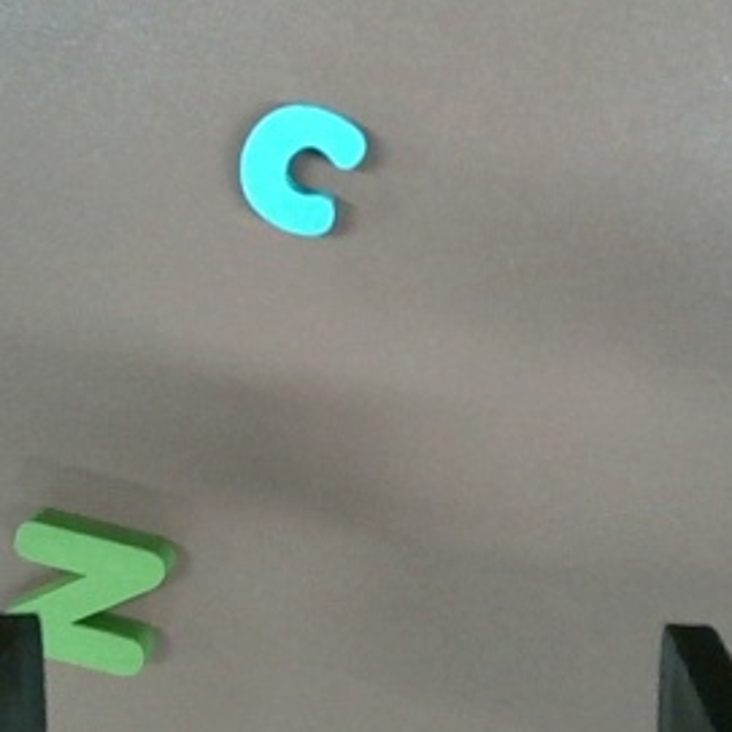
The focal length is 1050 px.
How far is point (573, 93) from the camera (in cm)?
20.7
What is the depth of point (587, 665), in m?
0.229
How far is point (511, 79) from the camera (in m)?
0.207
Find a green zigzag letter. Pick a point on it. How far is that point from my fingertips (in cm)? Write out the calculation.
Where the fingertips would meet: at (353, 672), depth ≈ 16.4 cm
Green zigzag letter: at (95, 590), depth ≈ 21.8 cm
Ahead = object depth - fingertip depth = 21.8 - 16.4 = 5.4 cm
Right of the fingertips ≈ -5.7 cm
Down from the fingertips ≈ 0.3 cm
Distance = √(ahead² + right² + down²) = √(5.4² + (-5.7)² + 0.3²) = 7.9 cm
